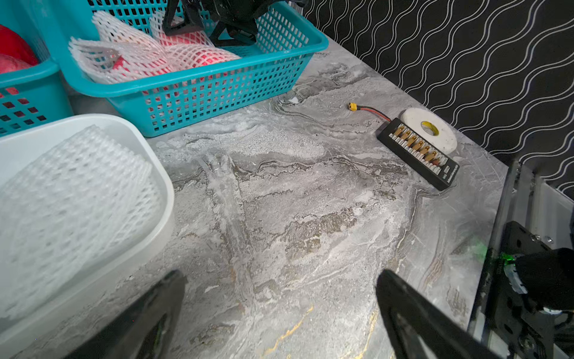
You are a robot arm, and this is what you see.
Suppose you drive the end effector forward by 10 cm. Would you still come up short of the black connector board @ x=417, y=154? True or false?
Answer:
true
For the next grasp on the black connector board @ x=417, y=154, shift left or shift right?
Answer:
right
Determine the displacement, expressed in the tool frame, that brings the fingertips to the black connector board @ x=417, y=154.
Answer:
right 25.0 cm, down 5.7 cm and forward 28.1 cm
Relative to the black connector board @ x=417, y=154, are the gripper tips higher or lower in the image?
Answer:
lower
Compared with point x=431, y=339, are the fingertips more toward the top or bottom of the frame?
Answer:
top
